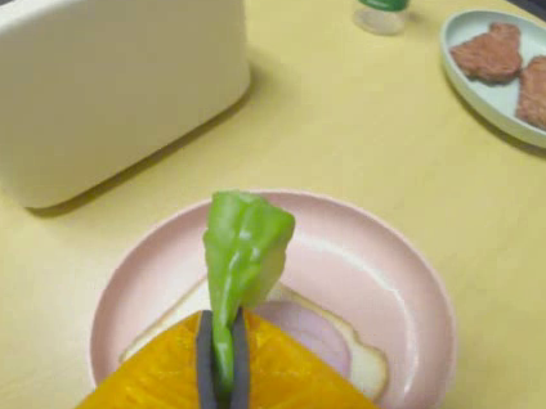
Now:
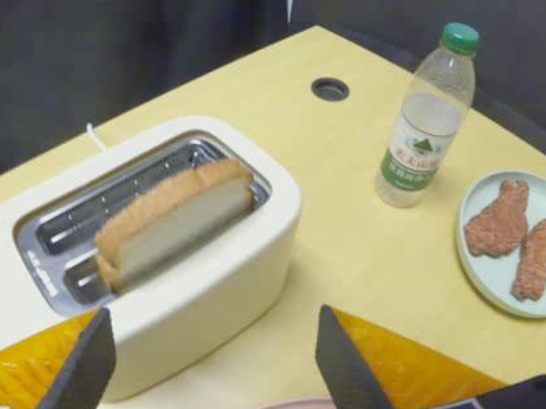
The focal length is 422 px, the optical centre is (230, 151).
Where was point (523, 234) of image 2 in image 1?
[518, 65]
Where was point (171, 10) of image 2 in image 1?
out of view
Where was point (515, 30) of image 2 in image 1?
out of view
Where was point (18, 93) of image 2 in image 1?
out of view
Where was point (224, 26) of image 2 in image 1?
out of view
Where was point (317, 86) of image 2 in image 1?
out of view
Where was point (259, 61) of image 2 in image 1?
out of view
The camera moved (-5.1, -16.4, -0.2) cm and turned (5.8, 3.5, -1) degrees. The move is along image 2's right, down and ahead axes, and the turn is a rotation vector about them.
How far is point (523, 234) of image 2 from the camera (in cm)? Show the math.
Match in image 1: (518, 65)
Lens distortion: too large to triangulate
Depth ≈ 37.6 cm
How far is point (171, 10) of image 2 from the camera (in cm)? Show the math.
Match in image 1: out of view, so can't triangulate
Depth ≈ 72.7 cm
